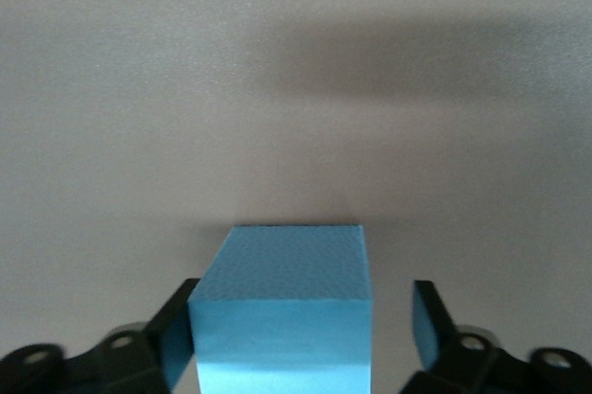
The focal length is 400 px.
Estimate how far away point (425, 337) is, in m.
0.132
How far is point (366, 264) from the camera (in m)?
0.151
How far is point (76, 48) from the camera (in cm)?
16.9
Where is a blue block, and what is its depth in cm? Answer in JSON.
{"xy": [281, 301], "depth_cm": 12.9}
